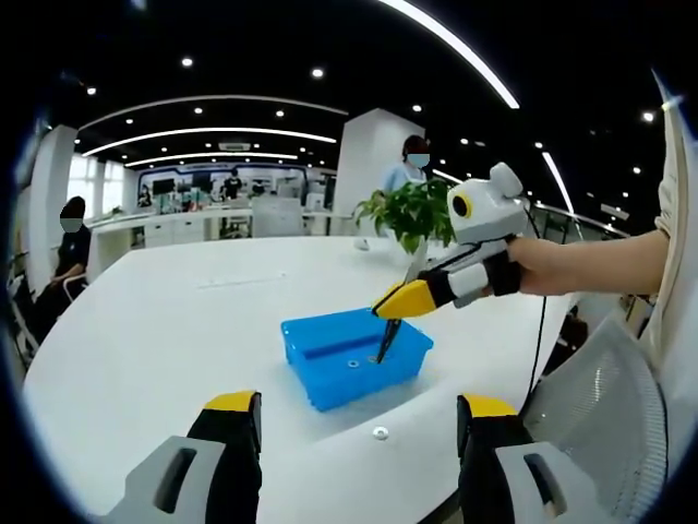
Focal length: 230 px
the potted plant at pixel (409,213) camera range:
0.72 m.
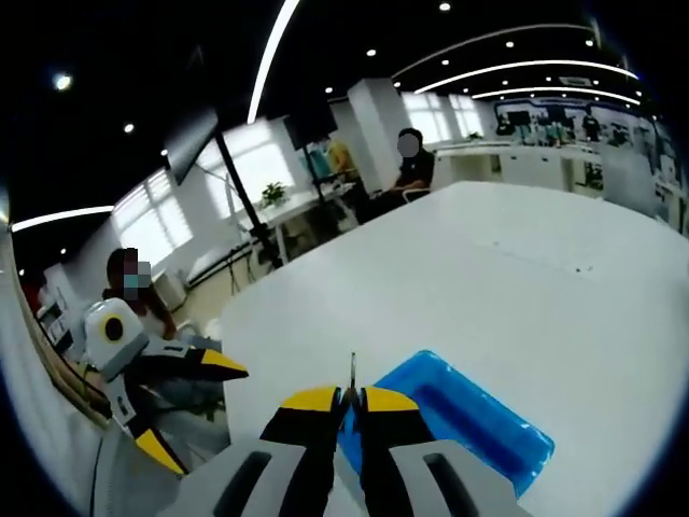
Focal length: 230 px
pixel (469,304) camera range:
0.31 m.
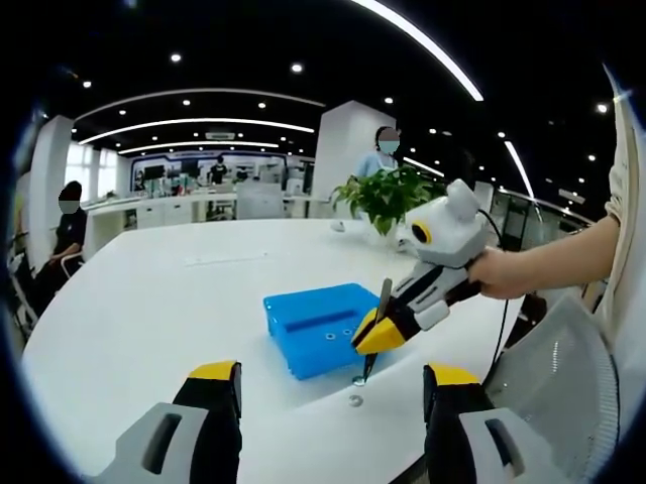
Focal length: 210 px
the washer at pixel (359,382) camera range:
0.23 m.
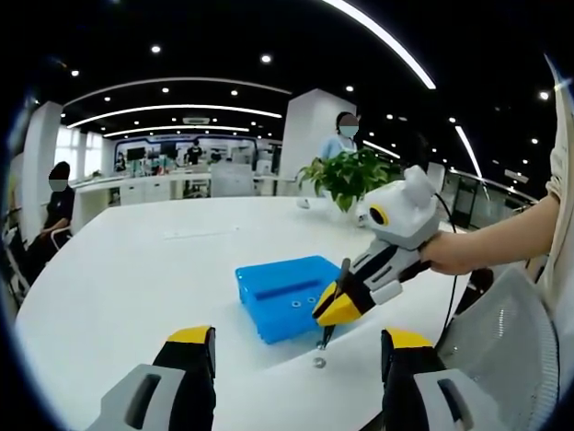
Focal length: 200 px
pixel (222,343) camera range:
0.20 m.
